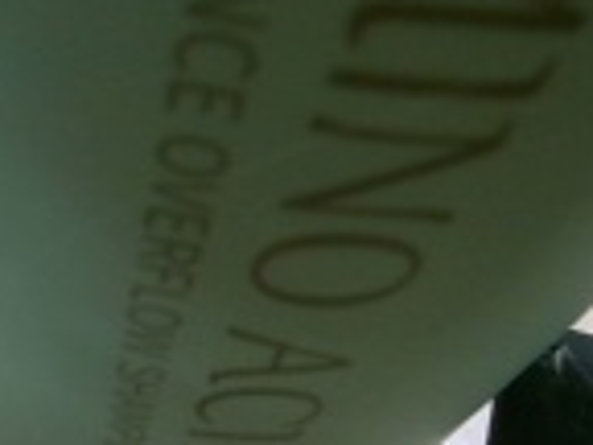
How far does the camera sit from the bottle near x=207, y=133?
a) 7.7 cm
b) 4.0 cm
b)
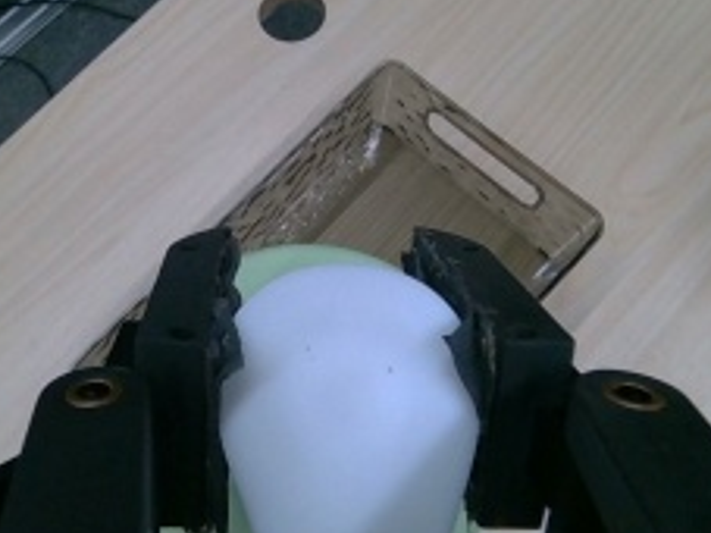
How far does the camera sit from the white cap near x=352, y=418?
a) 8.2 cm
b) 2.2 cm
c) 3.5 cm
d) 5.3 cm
a)
